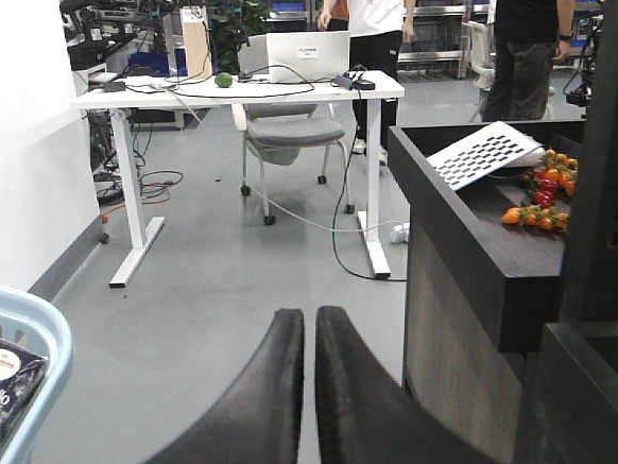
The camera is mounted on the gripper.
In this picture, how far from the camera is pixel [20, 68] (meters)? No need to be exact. 1.9 m
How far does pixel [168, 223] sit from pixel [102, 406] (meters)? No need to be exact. 1.4 m
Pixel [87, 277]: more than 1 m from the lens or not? yes
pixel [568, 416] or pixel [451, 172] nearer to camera pixel [568, 416]
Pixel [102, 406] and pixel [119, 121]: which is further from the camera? pixel [119, 121]
